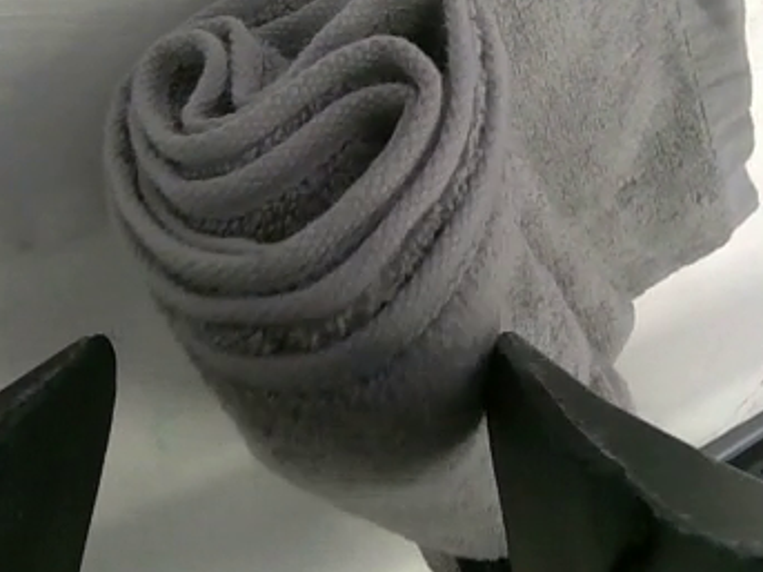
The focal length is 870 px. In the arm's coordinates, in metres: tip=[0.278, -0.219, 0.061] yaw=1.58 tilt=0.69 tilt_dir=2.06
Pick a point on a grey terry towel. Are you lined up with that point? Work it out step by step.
Grey terry towel: at (459, 127)
Spot straight below the gripper: (300, 344)
Offset right in the picture ≈ 0.024 m
Offset up in the picture ≈ 0.038 m
Picture right, in the arm's axes = (cos(yaw), sin(yaw)) = (cos(1.58), sin(1.58)) = (-0.009, 1.000)
Picture up, in the arm's axes = (-sin(yaw), cos(yaw)) = (-1.000, -0.009)
Move = offset right × picture right + offset up × picture up = 0.024 × (-0.009, 1.000) + 0.038 × (-1.000, -0.009) = (-0.038, 0.024) m
New position = tip + move = (0.278, -0.219) + (-0.038, 0.024) = (0.240, -0.195) m
Distance to move = √((-0.038)² + 0.024²) = 0.045 m
Lined up (within 0.02 m)? 0.045 ≥ 0.02, so no
